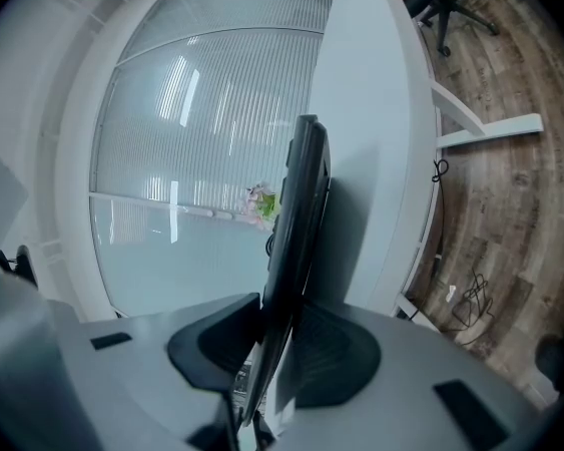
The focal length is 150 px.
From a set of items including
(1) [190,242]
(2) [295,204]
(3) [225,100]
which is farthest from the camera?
(1) [190,242]

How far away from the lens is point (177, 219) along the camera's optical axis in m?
0.68

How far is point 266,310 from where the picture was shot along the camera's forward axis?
9.2cm

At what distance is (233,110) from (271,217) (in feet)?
1.80

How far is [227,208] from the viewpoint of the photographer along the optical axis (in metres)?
0.67

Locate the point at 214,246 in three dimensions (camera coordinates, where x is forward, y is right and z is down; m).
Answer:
(0.708, -0.334, 0.104)

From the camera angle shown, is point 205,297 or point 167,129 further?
point 205,297

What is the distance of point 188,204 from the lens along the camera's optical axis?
66.5cm

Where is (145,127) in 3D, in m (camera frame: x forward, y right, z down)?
(0.572, -0.764, -0.553)

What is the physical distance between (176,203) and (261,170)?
18.41 inches

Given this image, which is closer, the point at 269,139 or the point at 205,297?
the point at 269,139

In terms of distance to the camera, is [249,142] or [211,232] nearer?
[249,142]

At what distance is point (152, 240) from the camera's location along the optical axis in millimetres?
713

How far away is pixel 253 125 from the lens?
58.6cm

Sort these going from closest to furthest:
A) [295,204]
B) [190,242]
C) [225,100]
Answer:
1. [295,204]
2. [225,100]
3. [190,242]

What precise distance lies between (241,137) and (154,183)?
536 mm

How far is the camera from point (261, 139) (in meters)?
0.60

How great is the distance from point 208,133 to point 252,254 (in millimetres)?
612

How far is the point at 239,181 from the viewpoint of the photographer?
0.64 m

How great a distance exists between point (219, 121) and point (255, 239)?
0.58m

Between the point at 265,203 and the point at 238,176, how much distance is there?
0.976ft

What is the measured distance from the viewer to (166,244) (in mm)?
715

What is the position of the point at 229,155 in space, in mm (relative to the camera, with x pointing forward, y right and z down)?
(616, -232, -312)
